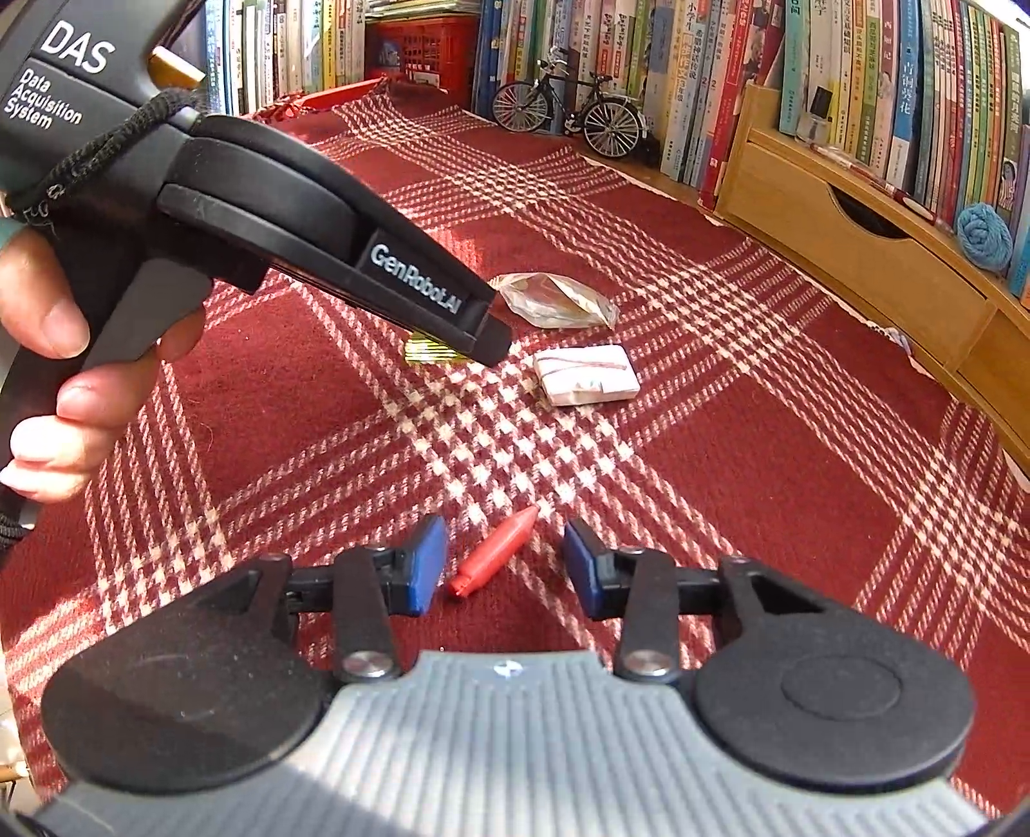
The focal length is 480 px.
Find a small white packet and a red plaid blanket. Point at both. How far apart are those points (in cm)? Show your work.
Small white packet: at (591, 373), depth ≈ 21.0 cm
Red plaid blanket: at (781, 434), depth ≈ 21.0 cm
Offset in the image plane ≈ 10.1 cm
Depth offset = 21.0 − 21.0 = 0.0 cm
Straight-line distance = √(offset in the image plane² + depth offset²) = √(10.1² + 0.0²) = 10.1 cm
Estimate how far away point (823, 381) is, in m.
0.23
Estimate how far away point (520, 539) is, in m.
0.17
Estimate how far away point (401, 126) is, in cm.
47.8
